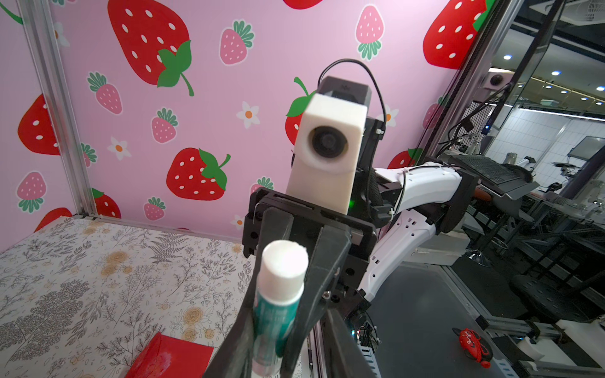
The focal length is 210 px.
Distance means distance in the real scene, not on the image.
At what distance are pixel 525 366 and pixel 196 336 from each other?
752 mm

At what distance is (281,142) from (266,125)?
2.33 inches

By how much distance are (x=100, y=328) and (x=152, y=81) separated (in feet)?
1.683

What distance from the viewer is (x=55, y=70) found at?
0.488m

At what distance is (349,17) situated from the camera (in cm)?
46.8

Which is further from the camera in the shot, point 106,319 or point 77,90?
point 77,90

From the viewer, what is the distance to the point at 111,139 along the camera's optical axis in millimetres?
576

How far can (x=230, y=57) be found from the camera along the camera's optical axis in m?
0.497

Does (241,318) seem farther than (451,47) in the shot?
No

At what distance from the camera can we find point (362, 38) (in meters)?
0.486

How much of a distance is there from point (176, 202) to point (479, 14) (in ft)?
2.968

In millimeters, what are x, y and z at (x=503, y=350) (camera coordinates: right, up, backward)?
(537, -371, -541)

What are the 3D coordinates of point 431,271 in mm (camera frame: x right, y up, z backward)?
(483, -250, -746)

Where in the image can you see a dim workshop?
[539, 147]

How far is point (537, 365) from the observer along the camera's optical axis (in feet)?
1.673

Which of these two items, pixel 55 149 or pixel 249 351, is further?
pixel 55 149

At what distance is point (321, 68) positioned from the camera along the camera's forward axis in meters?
0.511

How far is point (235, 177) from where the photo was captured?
2.078 feet
